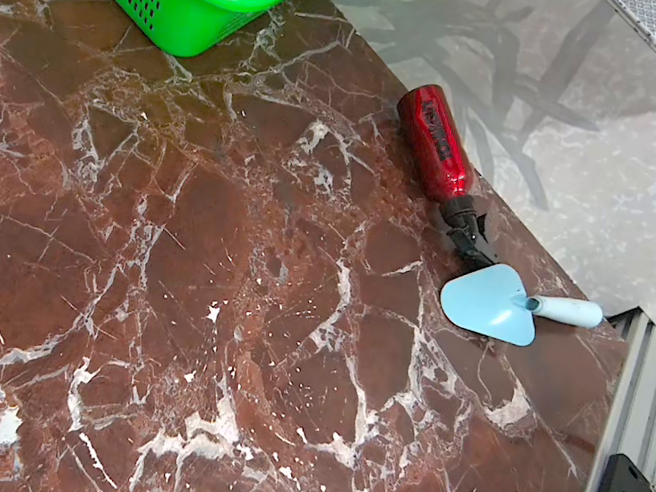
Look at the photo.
pixel x=510, y=267 compared to pixel x=62, y=438, nearer: pixel x=62, y=438
range pixel x=223, y=479 to pixel x=304, y=55: 41.9 cm
pixel x=219, y=183 depth (from camera): 44.0 cm
pixel x=62, y=438 to pixel x=485, y=338 straight line: 39.7 cm
sensor-to-pixel x=223, y=479 distance: 33.4 cm
camera depth of pixel x=304, y=55: 59.2 cm
